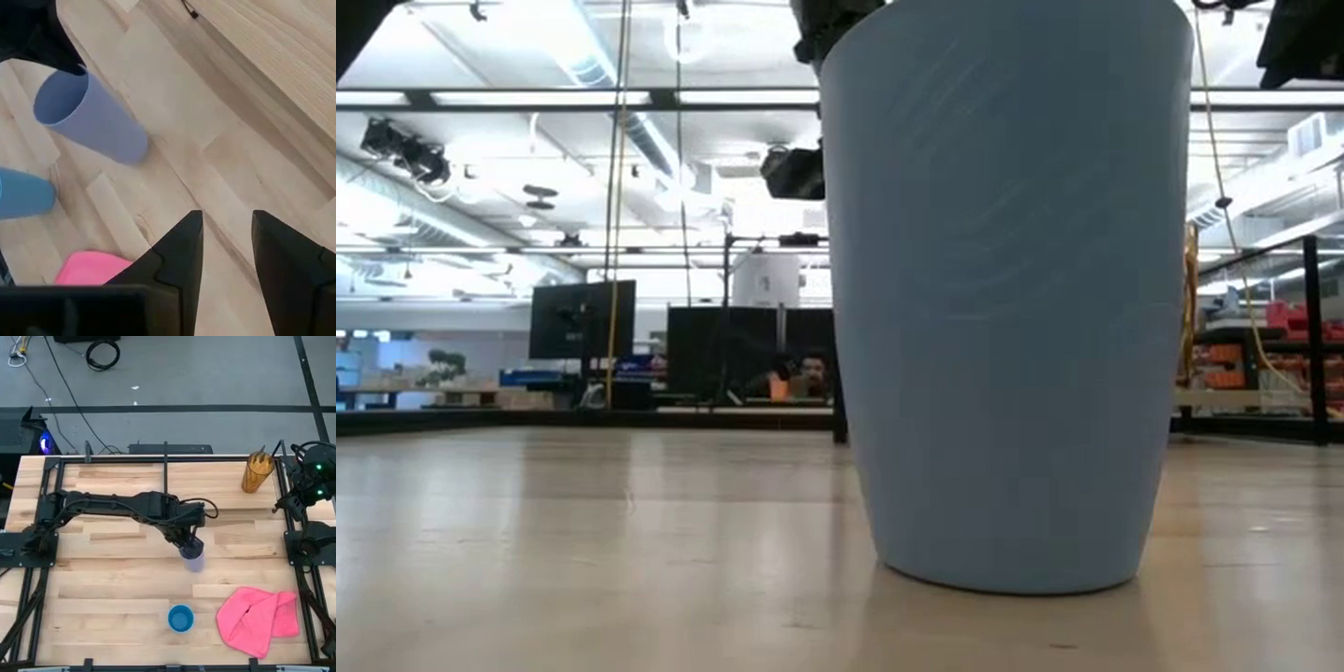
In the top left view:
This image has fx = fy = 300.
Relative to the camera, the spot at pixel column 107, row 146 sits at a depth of 37.7 centimeters.
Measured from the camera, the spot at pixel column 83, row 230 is 47.7 centimeters away.
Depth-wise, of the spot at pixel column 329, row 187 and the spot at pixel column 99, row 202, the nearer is the spot at pixel column 329, row 187.
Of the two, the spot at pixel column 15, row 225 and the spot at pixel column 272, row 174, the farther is the spot at pixel column 15, row 225.
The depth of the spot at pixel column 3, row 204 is 42.4 centimeters.
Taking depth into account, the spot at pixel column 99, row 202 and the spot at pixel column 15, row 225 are 17.6 centimeters apart.
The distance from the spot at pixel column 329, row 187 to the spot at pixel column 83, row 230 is 35.3 centimeters.
